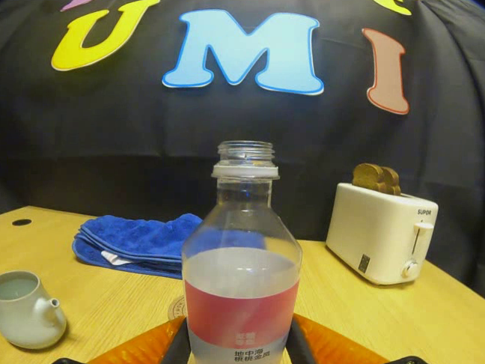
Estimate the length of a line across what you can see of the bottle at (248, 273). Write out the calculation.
Physical size ≈ 4.7 cm
Edges: (182, 273), (299, 273)
Size in pixels = 299 − 182 = 117 px
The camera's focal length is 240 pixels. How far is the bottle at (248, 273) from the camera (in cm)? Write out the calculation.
Distance = focal length × physical size ÷ size in pixels = 240 × 4.7 ÷ 117 = 9.6 cm
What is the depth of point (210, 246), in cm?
9.1
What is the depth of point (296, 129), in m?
0.478
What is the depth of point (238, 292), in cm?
8.5
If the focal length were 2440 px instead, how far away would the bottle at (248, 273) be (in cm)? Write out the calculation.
Distance = focal length × physical size ÷ size in pixels = 2440 × 4.7 ÷ 117 = 98.0 cm
